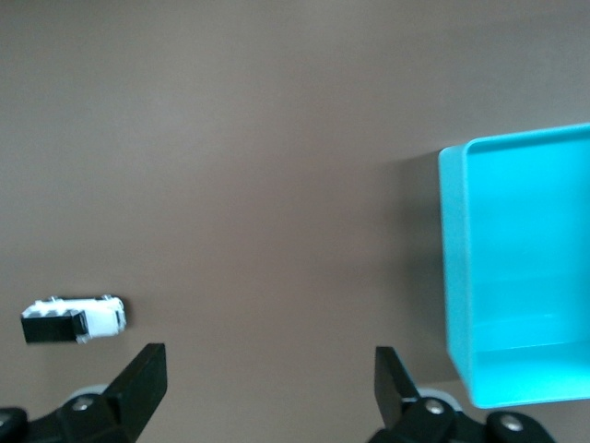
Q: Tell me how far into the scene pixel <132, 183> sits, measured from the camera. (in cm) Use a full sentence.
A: Pixel <132, 183> lies at roughly 48.8 cm from the camera.
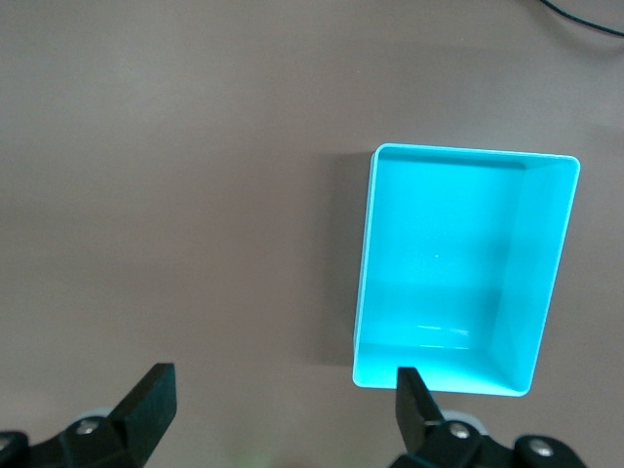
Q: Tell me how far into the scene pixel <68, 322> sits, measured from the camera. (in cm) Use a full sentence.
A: Pixel <68, 322> lies at roughly 60.1 cm from the camera.
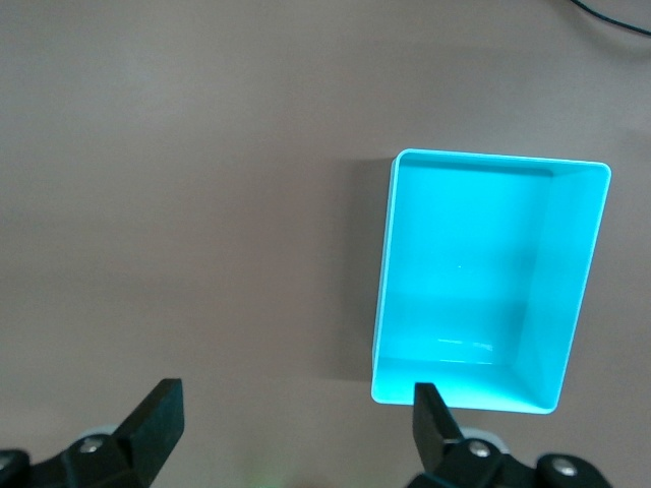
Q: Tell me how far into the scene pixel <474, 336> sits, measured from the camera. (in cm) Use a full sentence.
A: Pixel <474, 336> lies at roughly 59.0 cm from the camera.
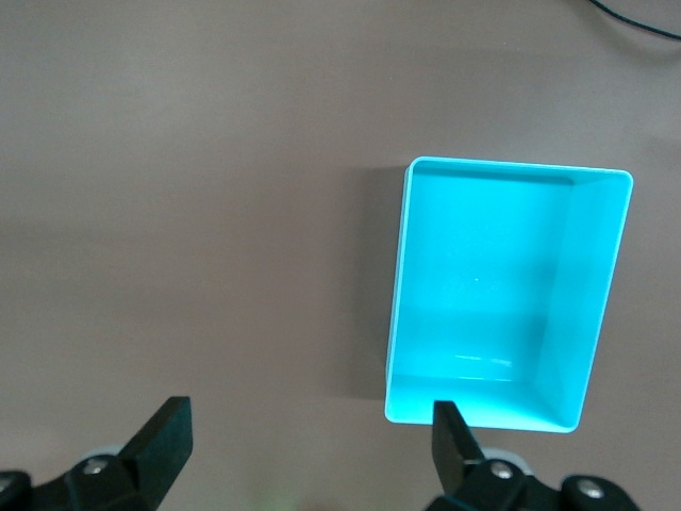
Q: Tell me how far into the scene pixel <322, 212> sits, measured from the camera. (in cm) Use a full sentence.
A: Pixel <322, 212> lies at roughly 55.0 cm from the camera.
